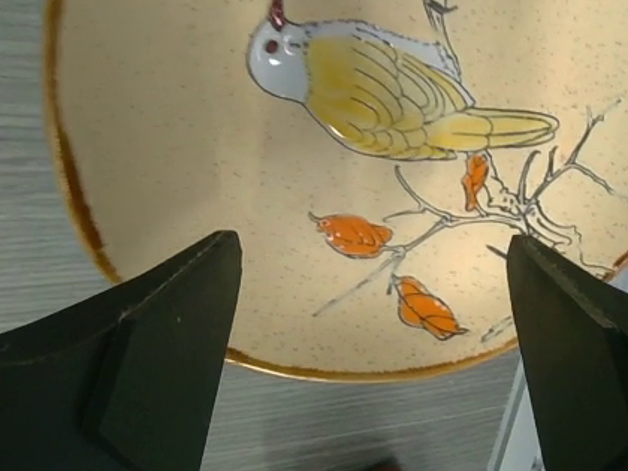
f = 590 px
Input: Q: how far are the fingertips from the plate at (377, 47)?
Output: Estimated at 5.5 centimeters.
